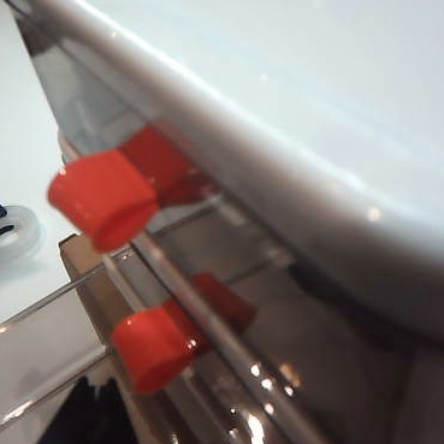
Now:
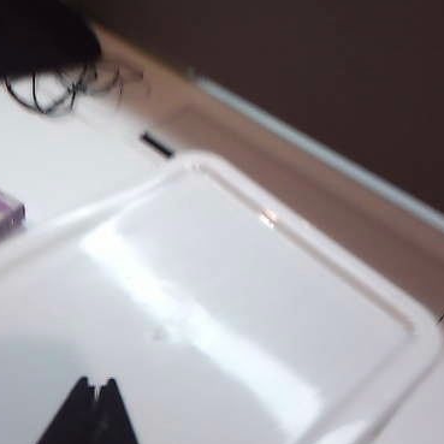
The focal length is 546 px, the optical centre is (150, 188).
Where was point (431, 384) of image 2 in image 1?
out of view
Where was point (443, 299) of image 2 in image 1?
out of view
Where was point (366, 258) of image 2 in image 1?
out of view
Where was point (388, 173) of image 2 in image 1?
out of view
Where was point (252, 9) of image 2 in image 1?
out of view
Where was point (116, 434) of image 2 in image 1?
on the gripper
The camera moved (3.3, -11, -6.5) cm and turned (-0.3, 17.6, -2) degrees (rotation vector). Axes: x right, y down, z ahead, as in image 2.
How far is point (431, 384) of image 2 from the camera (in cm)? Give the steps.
Same point in image 1: out of view, so can't triangulate
Depth ≈ 44.0 cm
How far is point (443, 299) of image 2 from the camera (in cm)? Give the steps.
Same point in image 1: out of view, so can't triangulate
Depth ≈ 49.8 cm
